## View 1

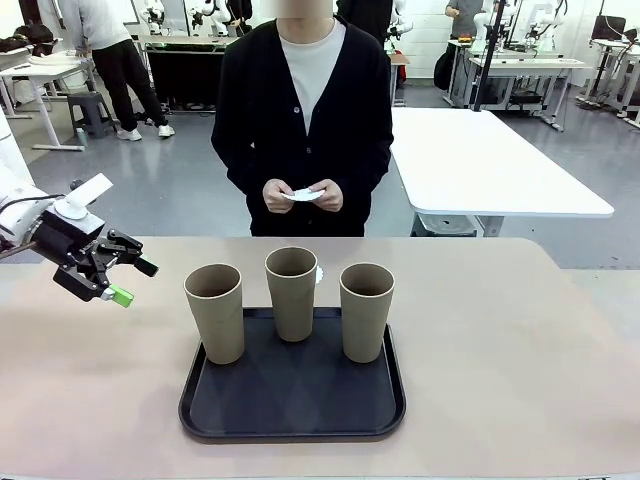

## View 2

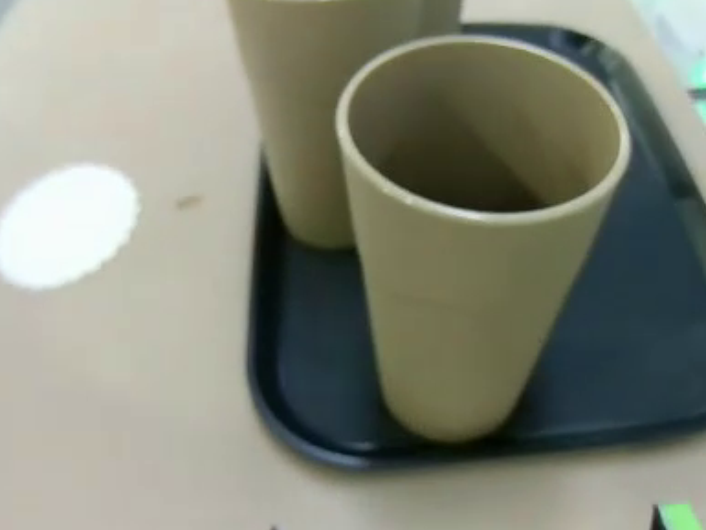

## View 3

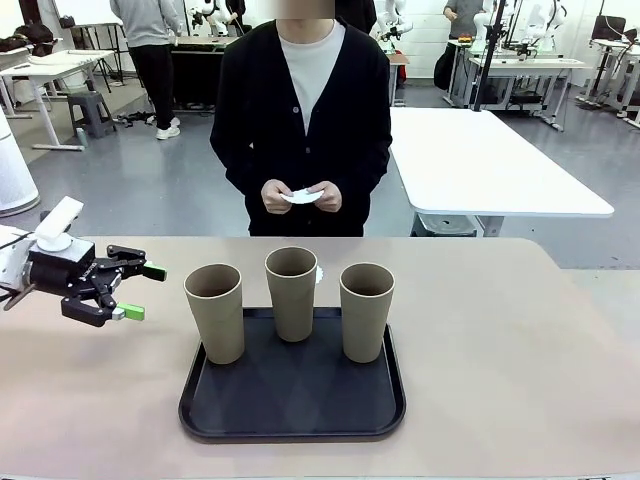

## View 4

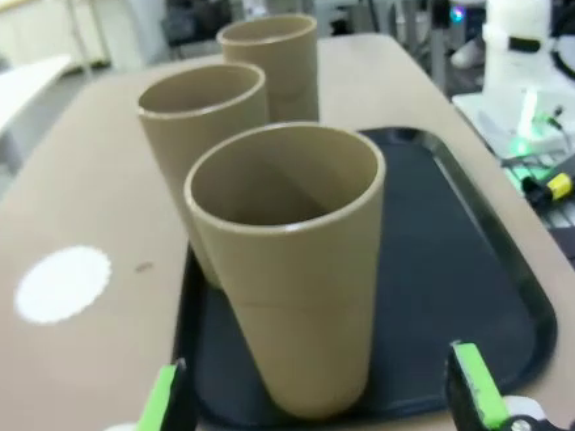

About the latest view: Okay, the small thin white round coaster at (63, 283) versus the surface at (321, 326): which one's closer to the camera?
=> surface at (321, 326)
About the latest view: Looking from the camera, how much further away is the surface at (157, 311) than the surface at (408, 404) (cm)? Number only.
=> 9.4
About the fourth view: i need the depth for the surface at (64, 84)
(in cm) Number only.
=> 348.7
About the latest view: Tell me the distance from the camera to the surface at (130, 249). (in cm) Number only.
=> 43.5
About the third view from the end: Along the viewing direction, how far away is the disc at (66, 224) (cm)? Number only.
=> 39.2
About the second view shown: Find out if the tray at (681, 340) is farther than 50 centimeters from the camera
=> nope
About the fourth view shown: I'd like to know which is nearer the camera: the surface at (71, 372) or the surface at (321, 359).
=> surface at (321, 359)
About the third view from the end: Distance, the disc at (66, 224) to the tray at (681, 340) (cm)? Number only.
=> 36.4
